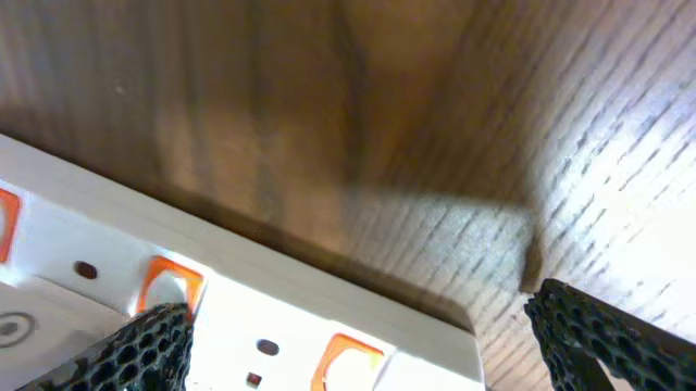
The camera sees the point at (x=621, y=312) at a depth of eight centimetres.
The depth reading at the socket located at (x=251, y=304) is nine centimetres.
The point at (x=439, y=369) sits ten centimetres from the camera.
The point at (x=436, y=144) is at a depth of eight centimetres.
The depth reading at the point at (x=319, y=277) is ten centimetres.
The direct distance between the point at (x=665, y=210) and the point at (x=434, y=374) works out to seven centimetres.
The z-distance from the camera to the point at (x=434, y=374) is ten centimetres.
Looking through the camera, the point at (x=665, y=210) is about eight centimetres away.
